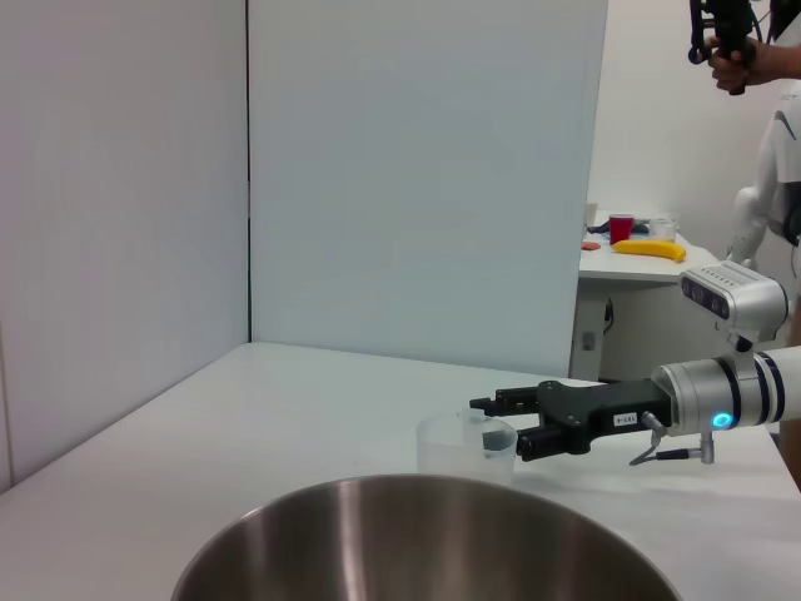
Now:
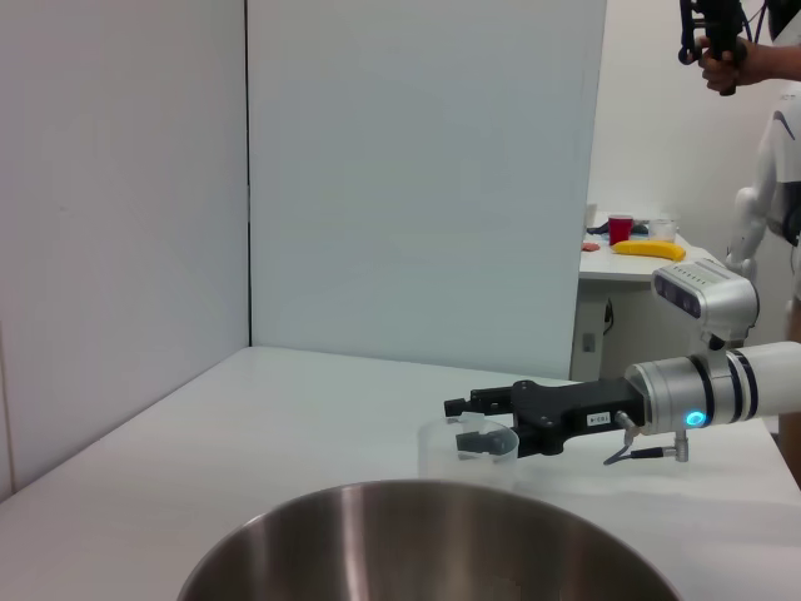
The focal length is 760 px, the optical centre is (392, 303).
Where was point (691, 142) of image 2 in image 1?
[692, 141]
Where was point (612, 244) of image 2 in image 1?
[613, 243]
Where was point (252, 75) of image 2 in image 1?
[253, 71]
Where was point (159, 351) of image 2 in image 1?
[159, 346]
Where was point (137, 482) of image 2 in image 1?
[135, 476]
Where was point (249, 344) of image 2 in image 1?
[249, 340]
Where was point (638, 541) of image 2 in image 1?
[636, 538]
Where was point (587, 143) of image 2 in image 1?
[588, 141]
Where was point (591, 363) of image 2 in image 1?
[591, 362]
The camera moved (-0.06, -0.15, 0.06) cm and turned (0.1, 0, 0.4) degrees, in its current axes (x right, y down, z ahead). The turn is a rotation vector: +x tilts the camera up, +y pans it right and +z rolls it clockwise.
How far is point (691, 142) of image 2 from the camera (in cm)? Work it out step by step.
Match in image 1: (692, 141)
Lens distortion: small
With the camera's turn undone = (692, 141) rotated by (-0.1, 0, -0.4) degrees = (691, 140)
Parallax in y = 140 - 142 = -2 px, too small to triangulate
Estimated depth: about 242.2 cm
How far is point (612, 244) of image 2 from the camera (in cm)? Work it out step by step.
Match in image 1: (613, 243)
Lens distortion: small
With the camera's turn undone = (613, 243) rotated by (-0.1, 0, -0.4) degrees = (613, 243)
Parallax in x = 613 - 612 = 1 px, too small to triangulate
Estimated depth: about 215.1 cm
